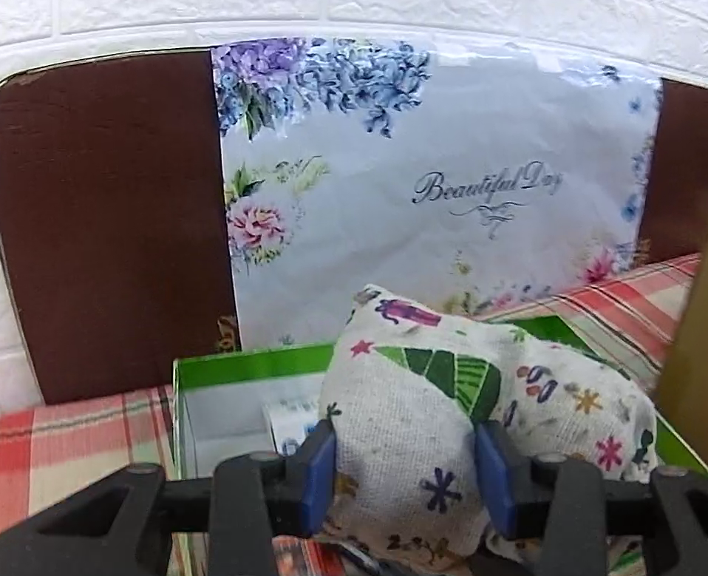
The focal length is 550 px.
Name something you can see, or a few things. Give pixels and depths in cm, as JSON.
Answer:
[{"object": "floral bag", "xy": [436, 183], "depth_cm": 44.0}, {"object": "dark brown board", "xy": [110, 228], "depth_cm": 34.8}, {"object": "open green box", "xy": [244, 367], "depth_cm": 32.6}]

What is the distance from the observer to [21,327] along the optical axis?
350 mm

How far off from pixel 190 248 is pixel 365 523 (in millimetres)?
287

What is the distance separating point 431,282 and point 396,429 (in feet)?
1.182

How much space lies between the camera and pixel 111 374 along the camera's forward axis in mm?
392

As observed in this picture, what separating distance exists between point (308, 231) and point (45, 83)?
8.61 inches

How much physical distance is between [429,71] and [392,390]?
0.323 metres

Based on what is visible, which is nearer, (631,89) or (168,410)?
(168,410)

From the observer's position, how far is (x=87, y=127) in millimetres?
315

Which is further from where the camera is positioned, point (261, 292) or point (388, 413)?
point (261, 292)

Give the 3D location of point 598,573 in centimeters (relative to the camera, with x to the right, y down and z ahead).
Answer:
(3.1, 3.7, 5.9)

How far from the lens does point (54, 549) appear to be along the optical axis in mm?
63

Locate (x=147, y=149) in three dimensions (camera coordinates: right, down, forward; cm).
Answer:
(-13.7, -9.0, 33.7)

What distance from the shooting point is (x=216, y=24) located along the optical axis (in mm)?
336

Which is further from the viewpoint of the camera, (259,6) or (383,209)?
(383,209)

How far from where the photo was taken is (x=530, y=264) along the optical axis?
528 mm

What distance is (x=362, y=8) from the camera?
37.3cm

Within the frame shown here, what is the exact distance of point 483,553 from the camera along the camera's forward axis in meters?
0.127
